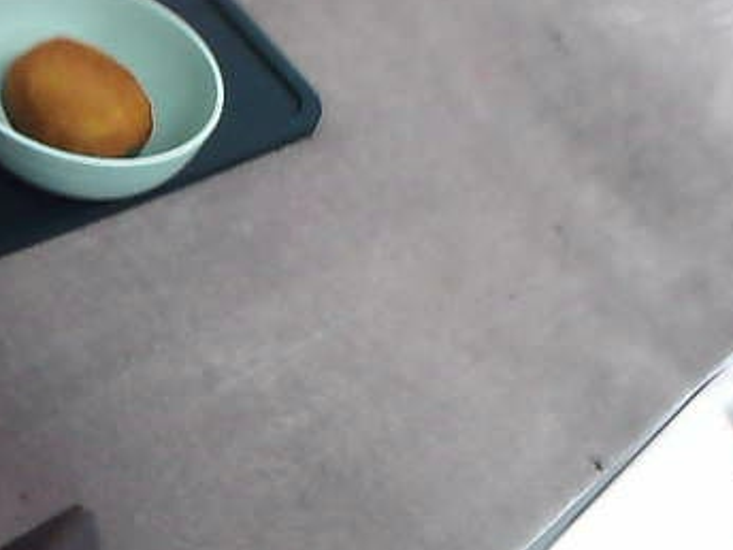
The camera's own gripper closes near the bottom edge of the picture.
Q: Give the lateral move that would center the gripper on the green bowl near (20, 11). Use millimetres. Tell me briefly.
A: 203 millimetres left or so.
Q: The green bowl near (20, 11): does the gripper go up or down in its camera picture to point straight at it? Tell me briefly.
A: Should be up.
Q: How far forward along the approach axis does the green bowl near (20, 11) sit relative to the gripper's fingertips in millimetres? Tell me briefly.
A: It's 380 millimetres.
